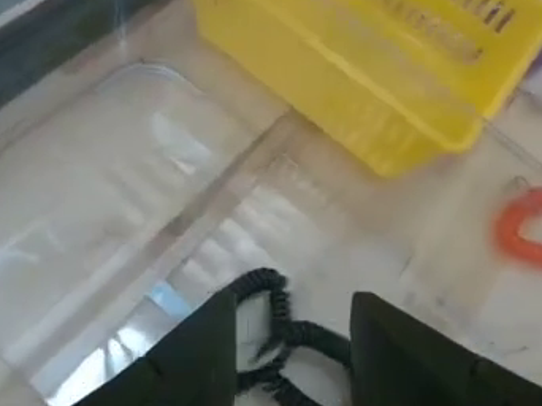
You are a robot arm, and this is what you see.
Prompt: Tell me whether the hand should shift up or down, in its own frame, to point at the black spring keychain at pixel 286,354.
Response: Down.

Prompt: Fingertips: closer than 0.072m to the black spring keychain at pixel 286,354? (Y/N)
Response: N.

